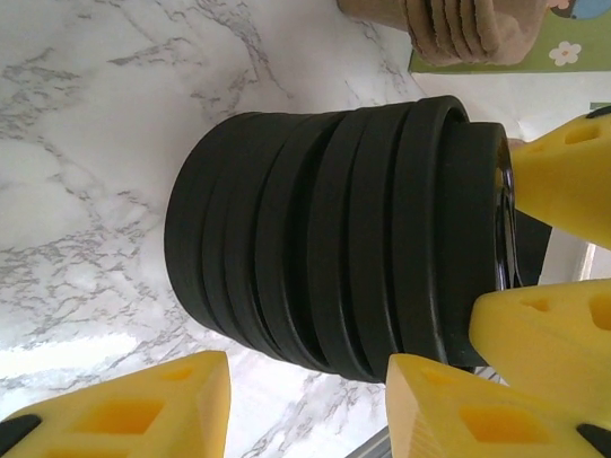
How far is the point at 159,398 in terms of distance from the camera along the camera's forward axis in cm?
7.1

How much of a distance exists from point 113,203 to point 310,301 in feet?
0.211

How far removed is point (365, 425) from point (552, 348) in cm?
25.7

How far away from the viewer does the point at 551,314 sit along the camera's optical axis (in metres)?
0.088

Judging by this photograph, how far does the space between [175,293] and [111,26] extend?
0.278ft

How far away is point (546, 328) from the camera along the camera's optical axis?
8.5cm

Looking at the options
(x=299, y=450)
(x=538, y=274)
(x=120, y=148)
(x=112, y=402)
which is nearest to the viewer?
(x=112, y=402)

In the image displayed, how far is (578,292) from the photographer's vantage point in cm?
8.9

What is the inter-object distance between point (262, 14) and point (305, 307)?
0.361ft

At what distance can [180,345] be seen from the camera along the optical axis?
15.9 cm

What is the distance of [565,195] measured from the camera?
148mm

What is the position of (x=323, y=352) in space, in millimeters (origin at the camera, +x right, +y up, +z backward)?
(5, -36, -128)

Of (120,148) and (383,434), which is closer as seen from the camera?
(120,148)

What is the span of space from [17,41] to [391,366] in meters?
0.112

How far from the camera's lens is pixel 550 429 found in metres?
0.063

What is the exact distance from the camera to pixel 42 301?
118 millimetres

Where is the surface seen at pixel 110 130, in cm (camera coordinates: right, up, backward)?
(-5.5, 2.8, -12.5)

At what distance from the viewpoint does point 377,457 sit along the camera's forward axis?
346mm

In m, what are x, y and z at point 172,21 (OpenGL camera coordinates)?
(-0.041, 0.063, -0.135)

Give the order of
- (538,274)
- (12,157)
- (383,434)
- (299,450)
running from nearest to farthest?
(12,157), (538,274), (299,450), (383,434)

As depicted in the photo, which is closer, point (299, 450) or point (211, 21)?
point (211, 21)

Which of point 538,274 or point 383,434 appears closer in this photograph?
point 538,274

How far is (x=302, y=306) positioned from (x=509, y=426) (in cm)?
6.6
